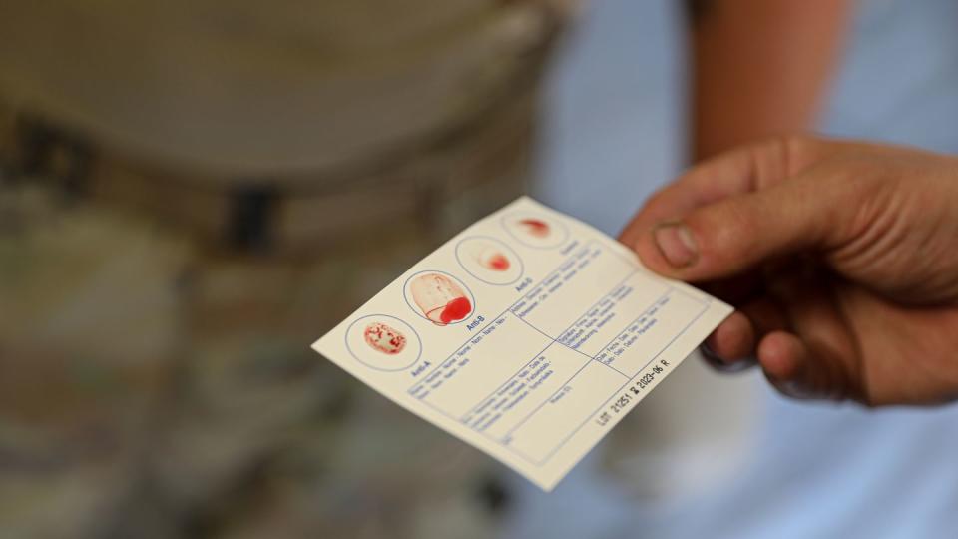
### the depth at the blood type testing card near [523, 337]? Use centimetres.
The depth is 37.4 centimetres.

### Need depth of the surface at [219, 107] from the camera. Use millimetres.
Around 544 millimetres.

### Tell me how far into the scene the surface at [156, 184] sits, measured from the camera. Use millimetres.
It's about 552 millimetres away.

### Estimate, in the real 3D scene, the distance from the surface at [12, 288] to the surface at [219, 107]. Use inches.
Close to 4.2 inches.

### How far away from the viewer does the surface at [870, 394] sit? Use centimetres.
That's 50.9 centimetres.

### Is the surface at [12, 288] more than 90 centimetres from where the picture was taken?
No.

